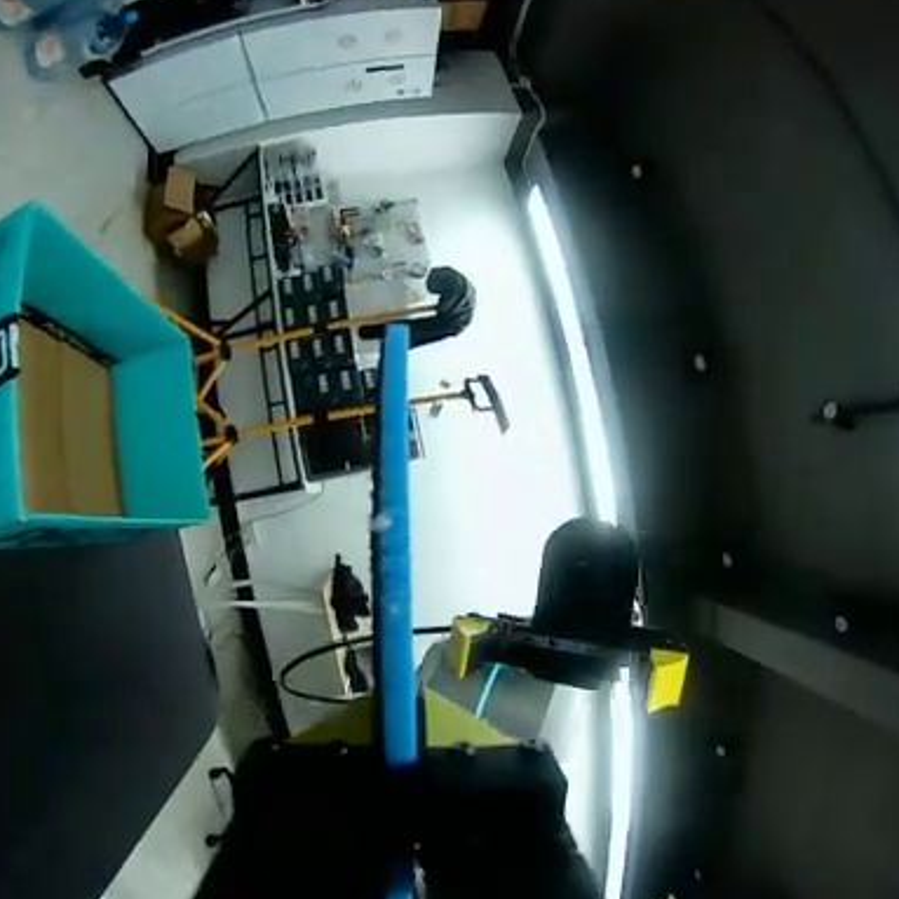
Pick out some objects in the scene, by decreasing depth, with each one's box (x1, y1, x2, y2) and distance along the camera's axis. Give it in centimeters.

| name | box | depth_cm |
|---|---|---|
| brown cardboard box | [146, 167, 218, 263] | 234.1 |
| brown cardboard box | [19, 319, 124, 516] | 54.4 |

